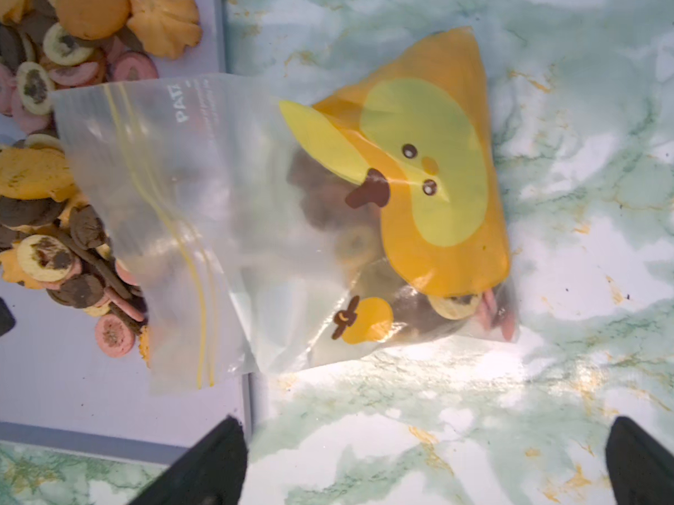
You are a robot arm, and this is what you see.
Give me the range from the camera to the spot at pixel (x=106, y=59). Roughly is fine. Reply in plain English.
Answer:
It's about 278 millimetres away.
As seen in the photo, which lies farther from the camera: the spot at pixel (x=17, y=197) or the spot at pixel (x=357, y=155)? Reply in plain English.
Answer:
The spot at pixel (x=17, y=197) is further away.
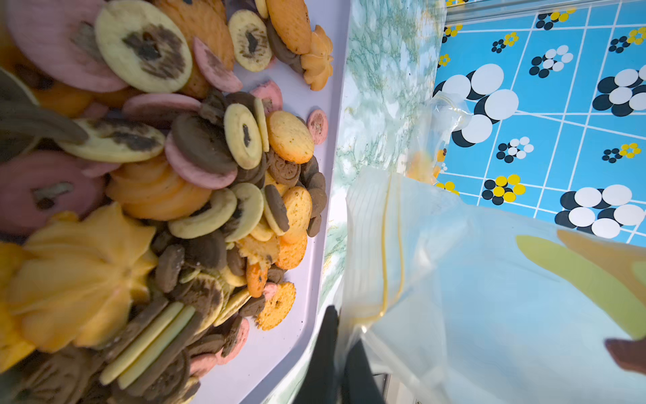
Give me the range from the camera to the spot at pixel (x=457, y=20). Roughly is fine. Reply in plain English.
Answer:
It's about 675 millimetres away.
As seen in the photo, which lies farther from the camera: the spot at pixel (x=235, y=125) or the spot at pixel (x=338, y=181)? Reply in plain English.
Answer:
The spot at pixel (x=338, y=181) is further away.
